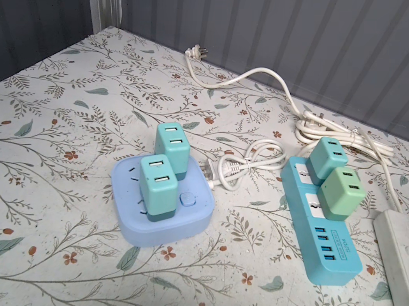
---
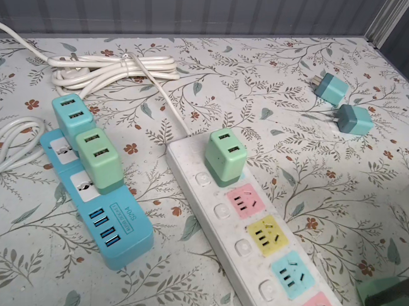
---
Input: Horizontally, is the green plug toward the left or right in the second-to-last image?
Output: right
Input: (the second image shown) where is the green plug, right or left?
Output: left
